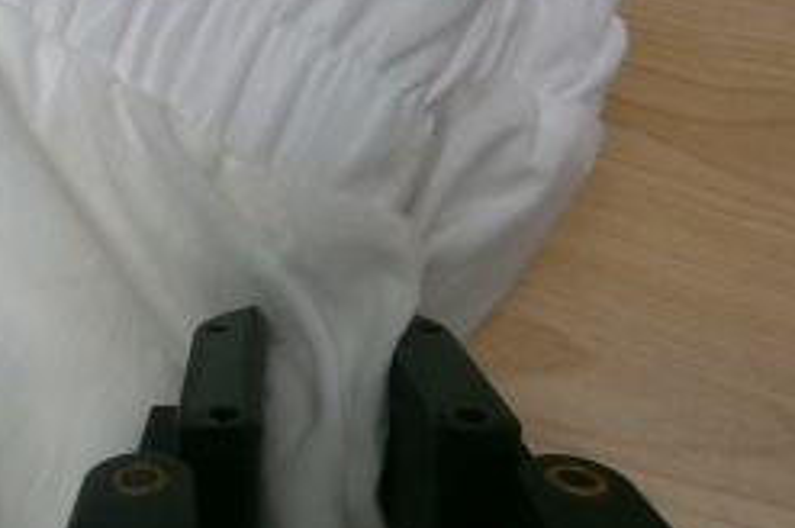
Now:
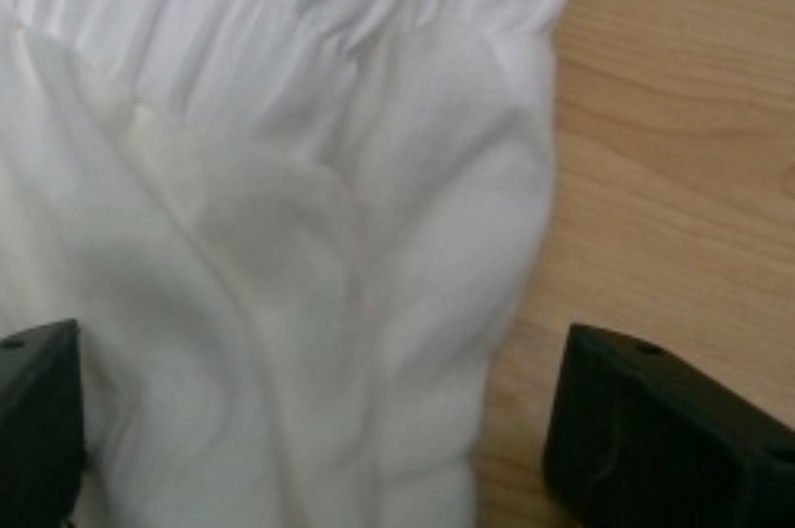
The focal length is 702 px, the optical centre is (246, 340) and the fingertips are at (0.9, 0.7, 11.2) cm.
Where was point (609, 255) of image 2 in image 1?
[653, 236]
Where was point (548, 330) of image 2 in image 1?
[596, 305]
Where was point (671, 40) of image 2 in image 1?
[712, 36]
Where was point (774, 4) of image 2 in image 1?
out of view
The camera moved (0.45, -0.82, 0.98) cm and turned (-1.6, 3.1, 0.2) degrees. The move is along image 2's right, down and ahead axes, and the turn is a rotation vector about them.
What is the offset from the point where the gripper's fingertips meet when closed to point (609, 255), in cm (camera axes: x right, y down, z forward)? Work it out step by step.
Same point in image 1: (653, 236)
Lens distortion: small
With the camera's turn undone = (653, 236) rotated by (1.6, -3.1, -0.2) degrees = (605, 218)
Disparity in y = 218 - 255 = -37 px
Pixels from centre = 218 - 340 = -122 px
Depth = (focal length · move down - pixels from centre · move ahead) / disparity = (702 · (-0.82) - (-122) · 0.98) / (-37) = (-575.64 - (-119.56)) / (-37) = -456.08 / (-37) = 12.3 cm
Right of the camera = (x - centre x) · depth / focal length = (609 - 246) · 12.3 / 702 = 6.4 cm
Down from the camera = (y - centre y) · depth / focal length = (255 - 340) · 12.3 / 702 = -1.5 cm
From the fingertips = (right, down, depth) - fingertips = (6.4, -1.5, 12.3) - (0.9, 0.7, 11.2) = (5.5, -2.2, 1.1) cm
Would the fingertips close on that exact spot? no
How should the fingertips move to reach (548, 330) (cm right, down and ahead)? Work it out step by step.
Same point in image 1: (596, 305)
Lens distortion: small
With the camera's turn undone = (596, 305) rotated by (1.6, -3.1, -0.2) degrees = (550, 285)
Disparity in y = 285 - 330 = -45 px
Pixels from centre = 285 - 340 = -55 px
Depth = (focal length · move down - pixels from centre · move ahead) / disparity = (702 · (-0.82) - (-55) · 0.98) / (-45) = (-575.64 - (-53.9)) / (-45) = -521.74 / (-45) = 11.6 cm
Right of the camera = (x - centre x) · depth / focal length = (548 - 246) · 11.6 / 702 = 5.0 cm
Down from the camera = (y - centre y) · depth / focal length = (330 - 340) · 11.6 / 702 = -0.2 cm
From the fingertips = (right, down, depth) - fingertips = (5.0, -0.2, 11.6) - (0.9, 0.7, 11.2) = (4.1, -0.9, 0.4) cm
Would the fingertips close on that exact spot? maybe
